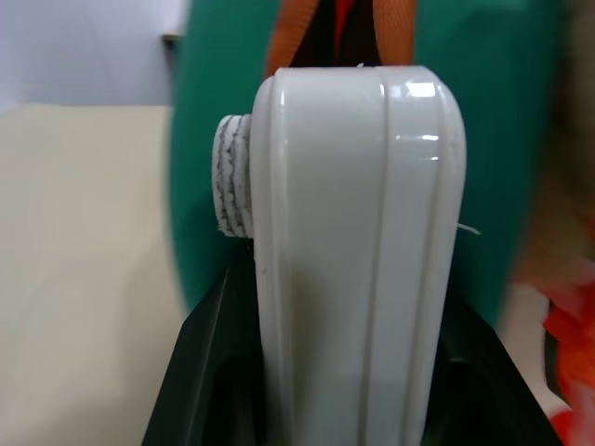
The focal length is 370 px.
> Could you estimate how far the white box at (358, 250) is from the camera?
roughly 2.3 inches
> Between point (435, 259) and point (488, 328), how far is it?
roughly 0.7 inches
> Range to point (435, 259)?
roughly 2.3 inches
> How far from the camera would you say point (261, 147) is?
roughly 2.3 inches
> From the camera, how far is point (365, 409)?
roughly 2.4 inches
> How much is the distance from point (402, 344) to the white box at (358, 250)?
roughly 0.7 inches
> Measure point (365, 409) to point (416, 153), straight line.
roughly 1.7 inches
